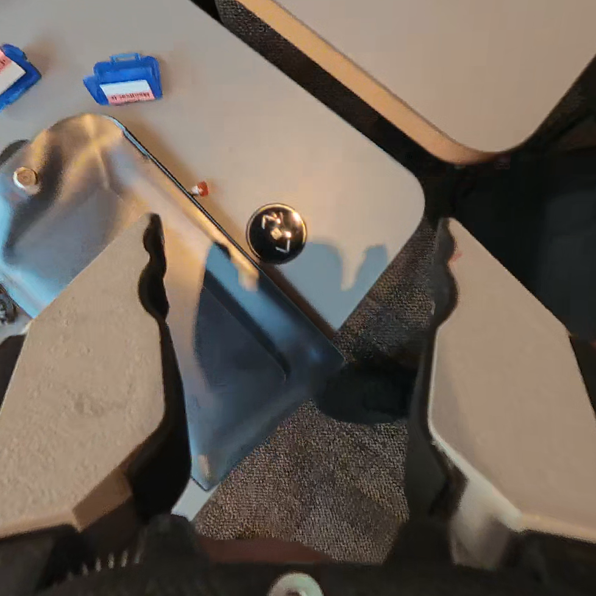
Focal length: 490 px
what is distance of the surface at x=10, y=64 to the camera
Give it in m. 0.256 meters
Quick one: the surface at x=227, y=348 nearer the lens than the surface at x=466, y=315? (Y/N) N
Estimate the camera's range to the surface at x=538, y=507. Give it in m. 0.065 meters
